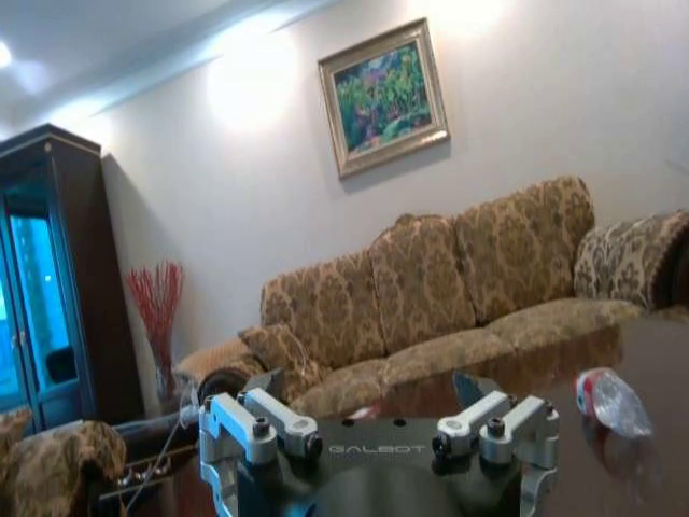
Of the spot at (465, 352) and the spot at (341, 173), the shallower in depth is the spot at (465, 352).
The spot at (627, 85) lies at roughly 218 cm from the camera.
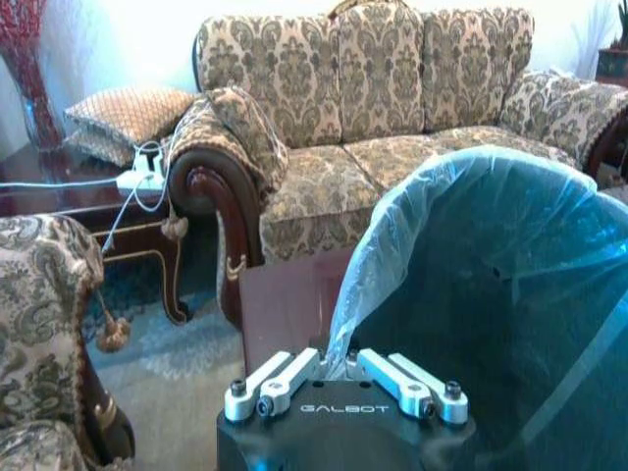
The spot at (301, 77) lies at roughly 168 cm from the camera.
